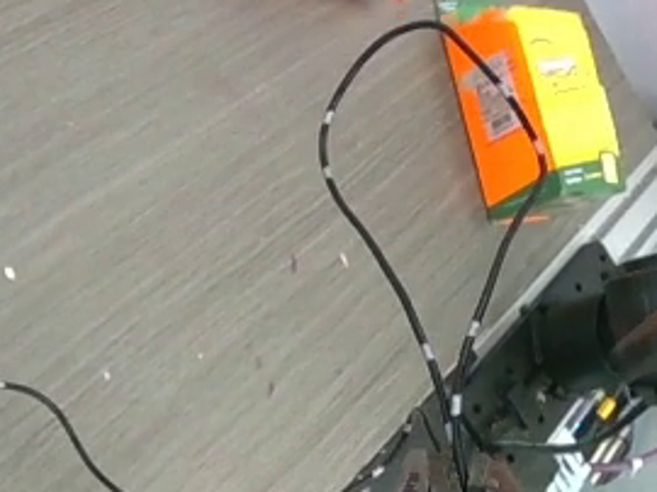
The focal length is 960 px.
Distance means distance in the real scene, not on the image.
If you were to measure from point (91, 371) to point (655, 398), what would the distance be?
1.046 feet

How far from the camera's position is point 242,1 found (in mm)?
575

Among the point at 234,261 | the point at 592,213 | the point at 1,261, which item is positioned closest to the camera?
the point at 1,261

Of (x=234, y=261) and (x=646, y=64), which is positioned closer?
(x=234, y=261)

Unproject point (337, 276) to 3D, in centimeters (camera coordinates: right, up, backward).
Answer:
(0.6, -1.8, -56.0)

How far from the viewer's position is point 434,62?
0.656 metres

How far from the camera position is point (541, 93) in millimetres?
604

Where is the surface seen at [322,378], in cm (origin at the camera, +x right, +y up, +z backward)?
(-0.3, -7.4, -53.5)

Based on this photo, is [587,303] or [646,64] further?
[646,64]

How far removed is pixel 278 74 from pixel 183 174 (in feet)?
0.310

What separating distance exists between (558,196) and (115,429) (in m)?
0.306

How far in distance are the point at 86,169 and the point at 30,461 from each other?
0.143 metres

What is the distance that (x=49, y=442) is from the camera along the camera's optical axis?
443mm

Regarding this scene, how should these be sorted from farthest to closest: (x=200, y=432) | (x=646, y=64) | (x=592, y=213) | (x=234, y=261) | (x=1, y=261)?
(x=646, y=64) → (x=592, y=213) → (x=234, y=261) → (x=200, y=432) → (x=1, y=261)

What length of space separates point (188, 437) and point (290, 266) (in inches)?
4.52

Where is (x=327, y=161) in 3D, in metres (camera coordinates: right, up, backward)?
(0.001, 0.048, -0.580)

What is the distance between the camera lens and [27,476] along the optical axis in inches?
17.08

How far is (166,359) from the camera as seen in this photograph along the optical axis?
0.486m

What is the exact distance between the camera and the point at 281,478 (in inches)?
19.79

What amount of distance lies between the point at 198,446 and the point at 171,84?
191 millimetres

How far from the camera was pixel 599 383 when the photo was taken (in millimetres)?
604

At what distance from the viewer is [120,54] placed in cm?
52.0
